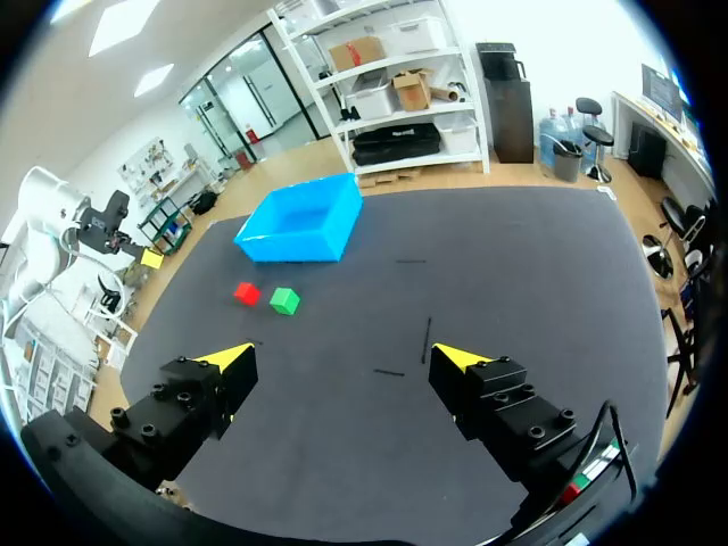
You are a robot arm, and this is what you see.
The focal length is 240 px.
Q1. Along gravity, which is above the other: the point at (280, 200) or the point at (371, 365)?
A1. the point at (280, 200)

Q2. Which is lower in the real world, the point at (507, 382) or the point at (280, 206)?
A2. the point at (280, 206)

